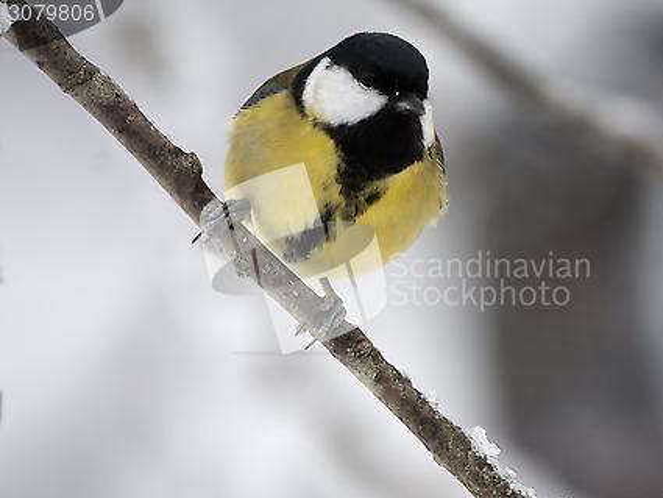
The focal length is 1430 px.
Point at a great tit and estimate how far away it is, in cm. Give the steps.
Location: (340, 155)
Edges: (278, 255), (406, 42)
Span in the image = √((406 − 278)² + (255 − 42)²) = 249 px
True span ≈ 7.0 cm
Depth = focal length × true span ÷ span in the image = 1430 × 7.0 ÷ 249 = 40.2 cm
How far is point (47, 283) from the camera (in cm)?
45.5
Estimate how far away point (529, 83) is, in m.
0.495
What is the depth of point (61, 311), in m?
0.455
